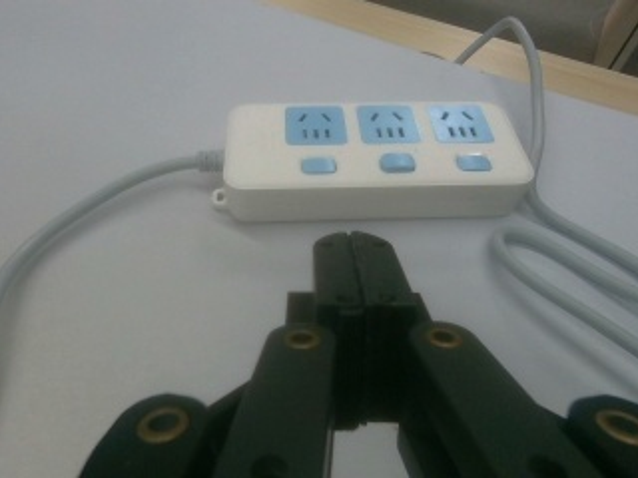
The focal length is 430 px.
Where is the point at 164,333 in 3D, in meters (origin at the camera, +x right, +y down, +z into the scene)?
(-0.072, 0.044, 0.201)

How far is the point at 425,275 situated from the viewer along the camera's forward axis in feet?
0.739

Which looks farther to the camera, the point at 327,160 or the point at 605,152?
the point at 605,152

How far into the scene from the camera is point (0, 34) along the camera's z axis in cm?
34.9

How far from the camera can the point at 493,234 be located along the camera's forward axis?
23.9 centimetres

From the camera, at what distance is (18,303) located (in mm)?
207

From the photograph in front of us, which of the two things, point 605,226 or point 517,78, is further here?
point 517,78

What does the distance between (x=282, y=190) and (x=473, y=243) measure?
0.355 feet

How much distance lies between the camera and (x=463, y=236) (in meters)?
0.241

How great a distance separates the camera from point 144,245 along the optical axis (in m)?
0.230

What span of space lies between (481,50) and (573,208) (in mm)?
208

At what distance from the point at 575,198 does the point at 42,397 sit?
0.298 metres

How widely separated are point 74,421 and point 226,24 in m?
0.324

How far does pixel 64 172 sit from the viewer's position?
261 millimetres

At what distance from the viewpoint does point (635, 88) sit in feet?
1.221

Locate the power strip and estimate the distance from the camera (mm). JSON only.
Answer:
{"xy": [377, 158], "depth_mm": 235}

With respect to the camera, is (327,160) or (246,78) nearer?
(327,160)

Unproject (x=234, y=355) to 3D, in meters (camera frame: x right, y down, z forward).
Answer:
(-0.039, 0.053, 0.196)
